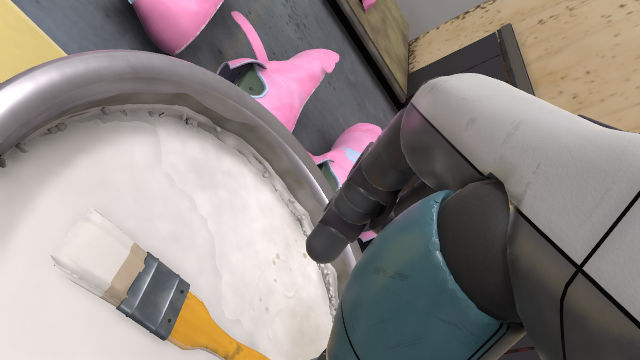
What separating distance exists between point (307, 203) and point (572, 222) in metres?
0.306

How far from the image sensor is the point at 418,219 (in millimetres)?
101

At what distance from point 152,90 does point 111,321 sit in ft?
0.417

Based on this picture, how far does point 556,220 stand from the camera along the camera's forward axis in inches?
3.15

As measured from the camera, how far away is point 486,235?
0.296 feet

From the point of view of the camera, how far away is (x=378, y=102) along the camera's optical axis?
96.4cm

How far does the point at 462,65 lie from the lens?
3.188 ft

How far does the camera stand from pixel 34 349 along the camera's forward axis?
194mm

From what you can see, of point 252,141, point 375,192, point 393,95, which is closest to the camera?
point 375,192

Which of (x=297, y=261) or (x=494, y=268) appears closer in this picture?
(x=494, y=268)

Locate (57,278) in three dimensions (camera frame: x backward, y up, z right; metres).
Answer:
(-0.211, -0.044, -0.118)

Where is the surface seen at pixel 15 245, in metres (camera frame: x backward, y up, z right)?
(-0.201, -0.028, -0.131)

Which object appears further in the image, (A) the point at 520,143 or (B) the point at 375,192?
(B) the point at 375,192

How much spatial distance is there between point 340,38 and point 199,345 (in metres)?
0.748

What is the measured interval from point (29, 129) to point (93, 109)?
4.9 cm

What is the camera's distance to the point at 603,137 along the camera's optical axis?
3.29 inches

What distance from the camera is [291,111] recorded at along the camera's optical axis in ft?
1.698

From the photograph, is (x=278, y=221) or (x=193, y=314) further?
(x=278, y=221)

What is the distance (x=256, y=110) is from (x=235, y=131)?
0.85 inches

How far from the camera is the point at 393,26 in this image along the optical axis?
1137 millimetres

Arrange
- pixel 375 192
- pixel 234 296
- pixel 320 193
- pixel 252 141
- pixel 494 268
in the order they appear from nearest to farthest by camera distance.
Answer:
pixel 494 268
pixel 375 192
pixel 234 296
pixel 252 141
pixel 320 193

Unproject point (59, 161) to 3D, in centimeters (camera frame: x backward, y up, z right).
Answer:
(-23.1, 0.9, -12.8)

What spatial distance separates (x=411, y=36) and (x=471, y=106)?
2.305 m
